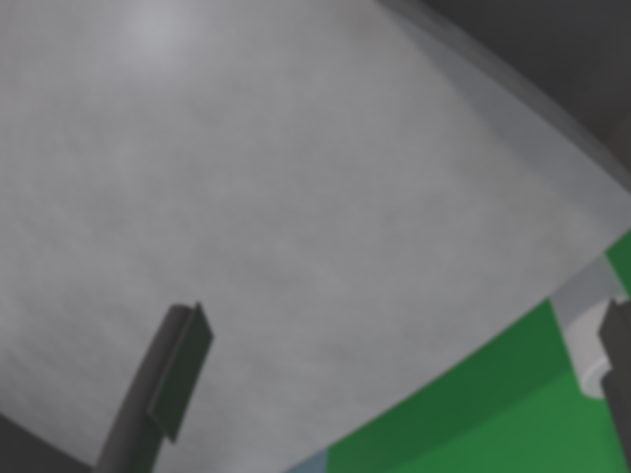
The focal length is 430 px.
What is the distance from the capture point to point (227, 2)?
0.23 m

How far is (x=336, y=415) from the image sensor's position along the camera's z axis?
46.8 centimetres

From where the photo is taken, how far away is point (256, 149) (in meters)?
0.29

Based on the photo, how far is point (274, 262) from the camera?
1.122 feet

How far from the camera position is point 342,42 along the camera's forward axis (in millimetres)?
235

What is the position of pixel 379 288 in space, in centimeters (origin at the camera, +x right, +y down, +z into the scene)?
(5.1, 4.1, 34.2)

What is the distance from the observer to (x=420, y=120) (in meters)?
0.26

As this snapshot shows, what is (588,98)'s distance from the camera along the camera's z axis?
220 millimetres

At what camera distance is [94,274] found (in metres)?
0.39

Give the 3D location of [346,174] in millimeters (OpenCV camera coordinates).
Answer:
(20, -41, 286)

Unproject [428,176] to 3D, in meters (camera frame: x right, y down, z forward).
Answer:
(0.074, -0.040, 0.277)

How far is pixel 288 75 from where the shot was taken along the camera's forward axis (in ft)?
0.83
